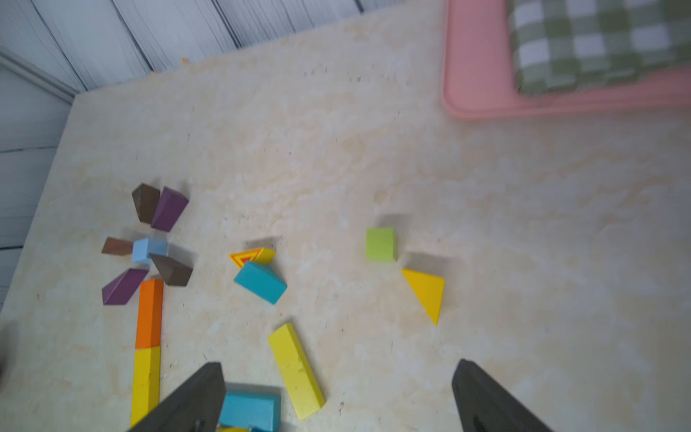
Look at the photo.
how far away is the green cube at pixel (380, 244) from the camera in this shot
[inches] 9.8in
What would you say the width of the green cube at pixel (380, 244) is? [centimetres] 3.2cm
